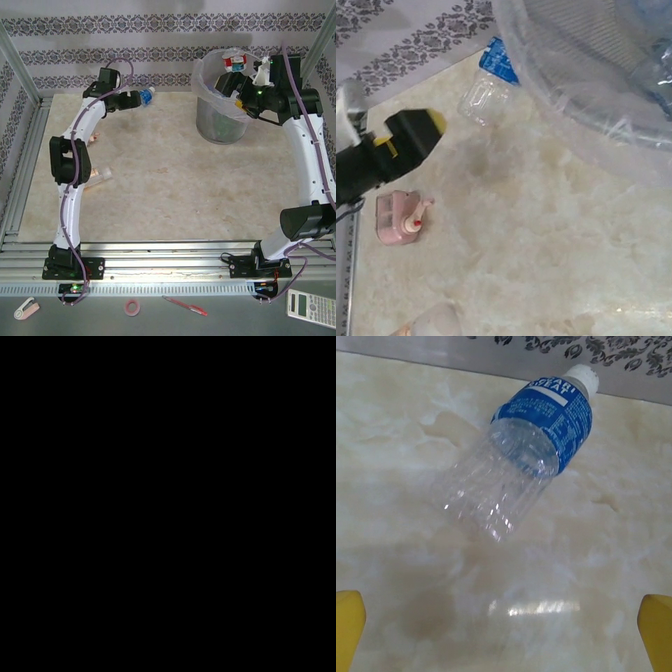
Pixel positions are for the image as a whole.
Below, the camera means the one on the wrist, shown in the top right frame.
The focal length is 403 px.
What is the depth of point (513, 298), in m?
0.536
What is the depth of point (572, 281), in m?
0.480
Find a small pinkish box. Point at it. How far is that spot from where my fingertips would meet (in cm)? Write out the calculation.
Where the fingertips would meet: pixel (477, 334), depth ≈ 9.3 cm
Small pinkish box: pixel (396, 218), depth ≈ 66.7 cm
Ahead = object depth - fingertip depth = 66.7 - 9.3 = 57.4 cm
Right of the fingertips ≈ -13.0 cm
Down from the fingertips ≈ 2.3 cm
Total distance = sqrt(ahead^2 + right^2 + down^2) = sqrt(57.4^2 + (-13.0)^2 + 2.3^2) = 58.9 cm
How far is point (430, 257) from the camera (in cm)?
66.9
